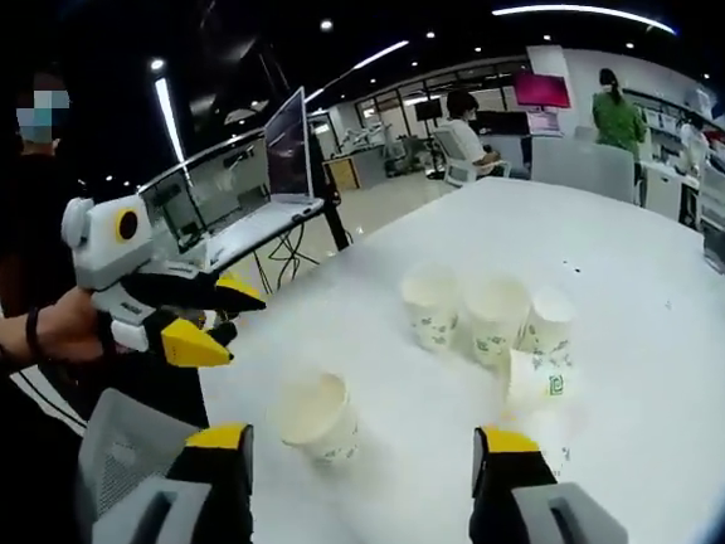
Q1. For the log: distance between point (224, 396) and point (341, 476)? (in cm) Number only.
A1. 23.8

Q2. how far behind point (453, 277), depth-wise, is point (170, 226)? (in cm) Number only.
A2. 391.7

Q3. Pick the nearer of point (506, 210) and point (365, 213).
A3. point (506, 210)

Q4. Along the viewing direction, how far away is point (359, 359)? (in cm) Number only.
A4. 34.1

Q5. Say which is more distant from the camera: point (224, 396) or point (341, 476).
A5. point (224, 396)

